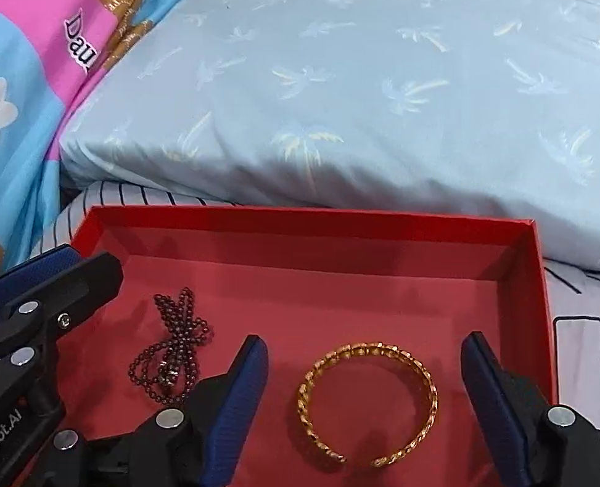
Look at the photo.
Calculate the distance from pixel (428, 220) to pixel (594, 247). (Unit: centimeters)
9.0 centimetres.
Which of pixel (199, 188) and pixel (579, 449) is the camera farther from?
Pixel (199, 188).
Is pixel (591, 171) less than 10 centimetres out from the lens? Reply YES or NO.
NO.
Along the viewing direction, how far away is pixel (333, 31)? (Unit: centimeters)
29.1 centimetres.
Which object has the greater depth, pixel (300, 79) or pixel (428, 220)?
Pixel (300, 79).
